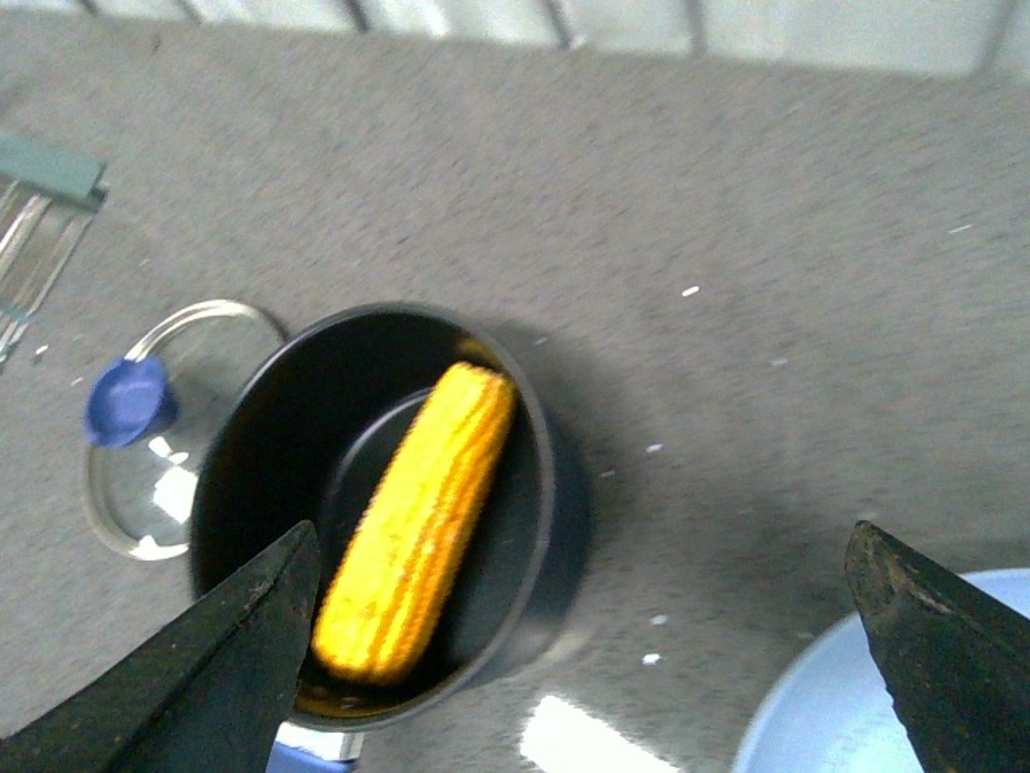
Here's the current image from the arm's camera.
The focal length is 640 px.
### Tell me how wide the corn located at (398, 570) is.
4.9 cm.

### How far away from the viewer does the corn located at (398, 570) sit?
28.6 cm.

